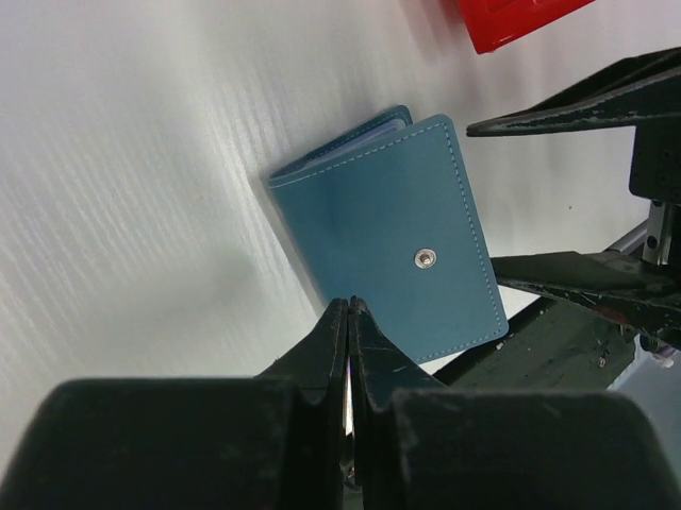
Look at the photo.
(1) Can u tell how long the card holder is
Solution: about 11.1 centimetres
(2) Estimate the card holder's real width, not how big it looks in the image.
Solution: about 7.3 centimetres
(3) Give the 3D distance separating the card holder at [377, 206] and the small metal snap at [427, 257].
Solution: about 3.1 centimetres
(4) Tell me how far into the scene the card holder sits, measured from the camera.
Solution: about 16.5 centimetres
